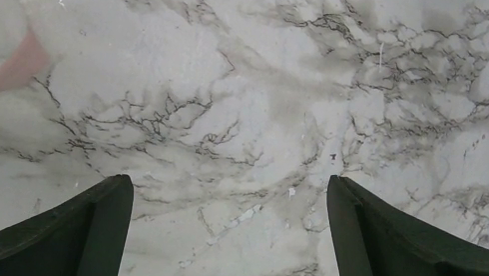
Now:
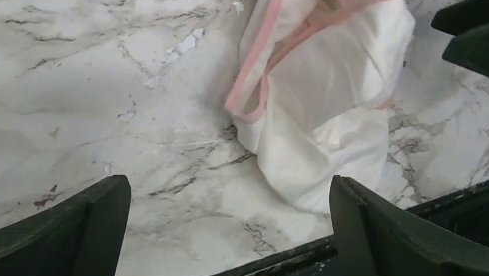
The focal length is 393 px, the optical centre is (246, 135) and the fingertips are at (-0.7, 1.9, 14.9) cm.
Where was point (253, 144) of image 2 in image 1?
out of view
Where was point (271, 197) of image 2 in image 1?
out of view
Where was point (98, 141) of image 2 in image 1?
out of view
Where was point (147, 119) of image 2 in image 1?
[199, 267]
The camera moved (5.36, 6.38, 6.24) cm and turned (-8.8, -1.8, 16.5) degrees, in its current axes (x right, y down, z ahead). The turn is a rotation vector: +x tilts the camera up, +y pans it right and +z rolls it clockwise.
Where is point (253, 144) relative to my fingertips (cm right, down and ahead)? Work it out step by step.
Match in image 1: out of view, so can't triangulate
Depth ≈ 24.6 cm
Right of the camera = (x - centre x) × depth / focal length = (253 - 246) × 24.6 / 393 = 0.4 cm
Down from the camera = (y - centre y) × depth / focal length = (144 - 135) × 24.6 / 393 = 0.6 cm
Offset = (right, down, depth) - fingertips = (0.4, 0.6, 24.6) - (-0.7, 1.9, 14.9) = (1.1, -1.3, 9.7) cm
Is that point where the fingertips would close? no
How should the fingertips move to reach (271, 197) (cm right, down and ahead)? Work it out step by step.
Match in image 1: out of view, so can't triangulate
Depth ≈ 28.3 cm
Right of the camera = (x - centre x) × depth / focal length = (271 - 246) × 28.3 / 393 = 1.8 cm
Down from the camera = (y - centre y) × depth / focal length = (197 - 135) × 28.3 / 393 = 4.5 cm
Offset = (right, down, depth) - fingertips = (1.8, 4.5, 28.3) - (-0.7, 1.9, 14.9) = (2.5, 2.6, 13.4) cm
Is that point where the fingertips would close? no
